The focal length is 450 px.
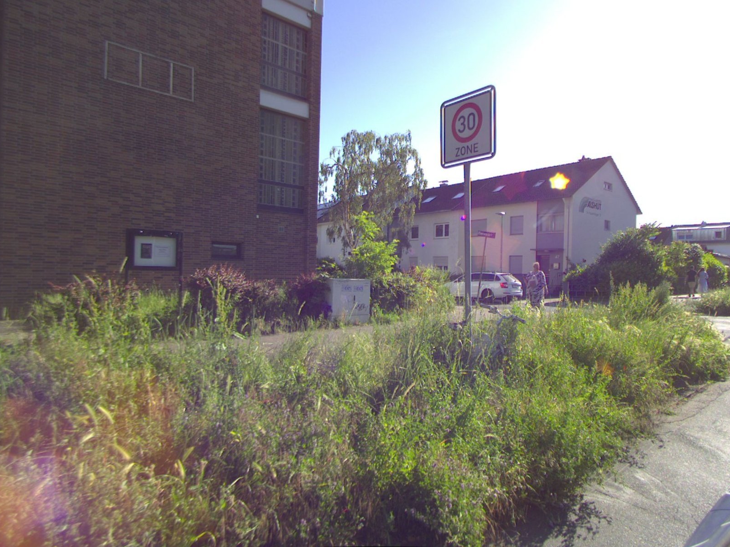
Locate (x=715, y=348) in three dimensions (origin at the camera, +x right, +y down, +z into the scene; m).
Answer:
(5.22, 1.09, 6.62)

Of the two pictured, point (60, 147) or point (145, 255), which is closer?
point (145, 255)

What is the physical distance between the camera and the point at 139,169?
11.7 metres

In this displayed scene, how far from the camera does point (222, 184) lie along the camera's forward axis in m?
13.1

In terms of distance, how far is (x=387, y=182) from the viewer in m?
33.4

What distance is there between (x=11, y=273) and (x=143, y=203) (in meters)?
3.13

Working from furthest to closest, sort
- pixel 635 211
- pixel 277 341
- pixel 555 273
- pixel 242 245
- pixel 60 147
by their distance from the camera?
pixel 635 211 > pixel 555 273 > pixel 242 245 > pixel 60 147 > pixel 277 341

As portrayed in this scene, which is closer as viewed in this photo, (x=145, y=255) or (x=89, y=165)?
(x=145, y=255)

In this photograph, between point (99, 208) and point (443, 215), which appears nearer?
point (99, 208)

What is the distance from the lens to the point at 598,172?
30.5m

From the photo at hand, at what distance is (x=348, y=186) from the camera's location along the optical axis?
36261mm

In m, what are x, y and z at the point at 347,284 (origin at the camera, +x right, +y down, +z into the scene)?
(-0.40, 0.25, 10.61)

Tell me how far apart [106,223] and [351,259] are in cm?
608

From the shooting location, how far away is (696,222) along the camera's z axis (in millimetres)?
77072

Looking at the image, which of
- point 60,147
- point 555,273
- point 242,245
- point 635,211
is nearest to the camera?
point 60,147

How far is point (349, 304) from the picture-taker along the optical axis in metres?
10.7

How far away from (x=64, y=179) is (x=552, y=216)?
28.8m

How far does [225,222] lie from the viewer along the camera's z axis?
43.2 ft

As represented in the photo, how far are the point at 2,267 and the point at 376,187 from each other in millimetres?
24865

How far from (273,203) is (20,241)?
6.43 meters

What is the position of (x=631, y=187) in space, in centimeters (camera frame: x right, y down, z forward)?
(2010, -623, 3350)

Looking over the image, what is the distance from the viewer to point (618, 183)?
32.4m

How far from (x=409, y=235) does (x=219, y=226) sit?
29419 mm
